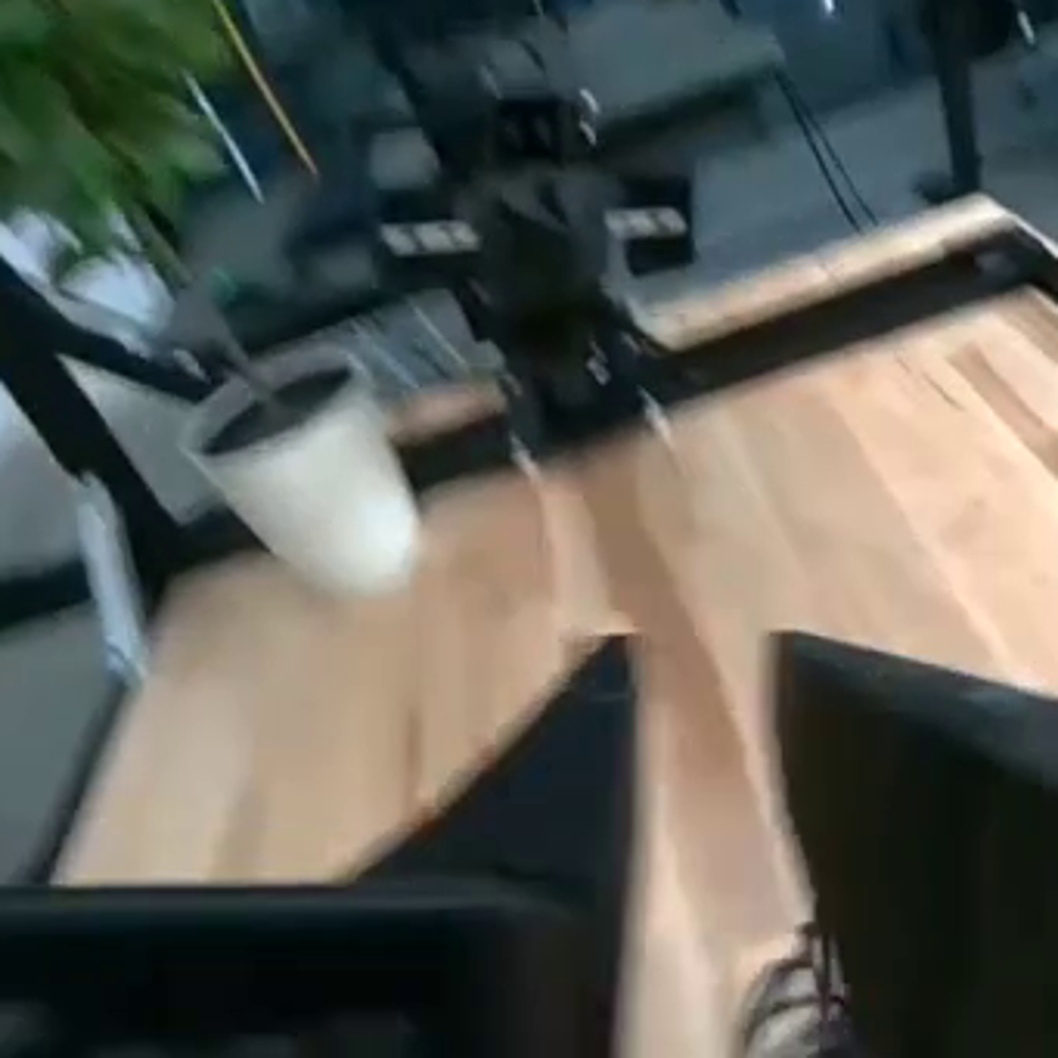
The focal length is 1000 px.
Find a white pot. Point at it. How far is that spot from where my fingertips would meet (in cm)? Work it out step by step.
Where the fingertips would meet: pixel (713, 669), depth ≈ 10.9 cm
White pot: pixel (308, 479), depth ≈ 64.5 cm
Ahead = object depth − fingertip depth = 64.5 − 10.9 = 53.6 cm
Right of the fingertips ≈ -20.9 cm
Down from the fingertips ≈ -3.1 cm
Total distance = √(ahead² + right² + down²) = √(53.6² + (-20.9)² + (-3.1)²) = 57.6 cm
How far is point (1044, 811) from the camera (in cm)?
6.1
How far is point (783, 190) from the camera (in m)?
3.471
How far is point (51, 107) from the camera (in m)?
0.475
